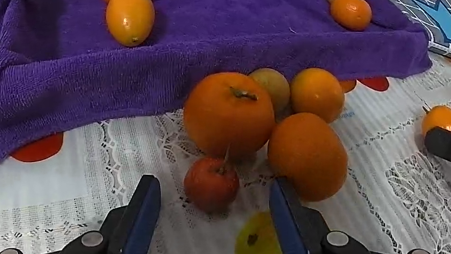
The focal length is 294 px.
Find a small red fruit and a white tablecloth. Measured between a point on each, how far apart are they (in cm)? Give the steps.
Small red fruit: pixel (211, 183), depth ≈ 11.6 cm
White tablecloth: pixel (29, 207), depth ≈ 10.6 cm
Gap in the image plane ≈ 8.3 cm
Depth gap = 11.6 - 10.6 = 1.0 cm
Total distance = sqrt(gap in the image plane^2 + depth gap^2) = sqrt(8.3^2 + 1.0^2) = 8.4 cm
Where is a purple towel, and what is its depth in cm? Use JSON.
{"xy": [221, 26], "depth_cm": 21.1}
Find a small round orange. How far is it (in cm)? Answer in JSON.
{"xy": [351, 12], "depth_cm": 23.1}
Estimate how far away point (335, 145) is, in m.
0.121
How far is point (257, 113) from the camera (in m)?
0.126
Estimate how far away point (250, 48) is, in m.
0.150
